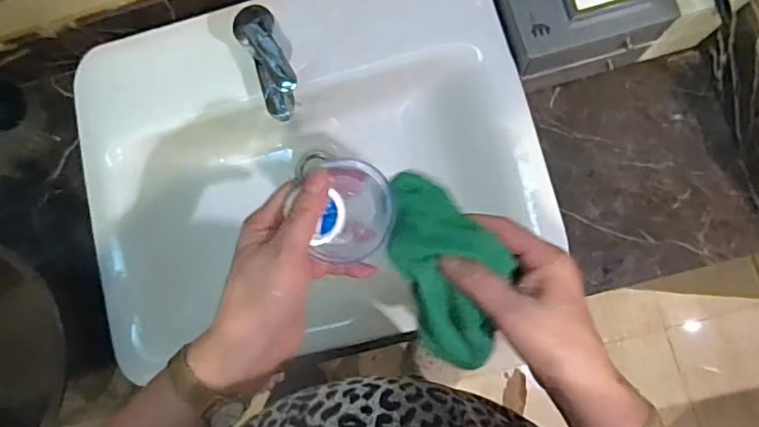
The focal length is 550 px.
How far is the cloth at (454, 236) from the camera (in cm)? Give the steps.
Endpoints: (403, 171), (481, 368)
True size ≈ 15.6 cm
Size in the image = √((481 − 403)² + (368 − 171)²) = 212 px
Distance from the camera = focal length × true size / size in the image = 550 × 15.6 / 212 = 40.5 cm
